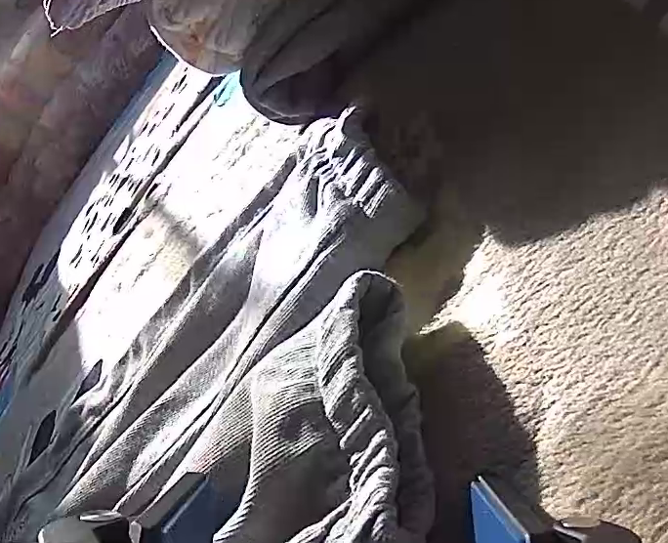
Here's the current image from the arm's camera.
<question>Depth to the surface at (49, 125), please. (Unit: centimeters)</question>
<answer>123.1cm</answer>
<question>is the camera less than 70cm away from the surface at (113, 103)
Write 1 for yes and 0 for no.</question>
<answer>0</answer>
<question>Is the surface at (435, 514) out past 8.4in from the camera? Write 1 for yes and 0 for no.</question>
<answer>0</answer>
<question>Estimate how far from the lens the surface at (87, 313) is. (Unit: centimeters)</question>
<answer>57.3cm</answer>
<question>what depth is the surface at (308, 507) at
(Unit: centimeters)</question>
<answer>15.9cm</answer>
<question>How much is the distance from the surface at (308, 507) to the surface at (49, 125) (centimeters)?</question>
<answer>123.0cm</answer>
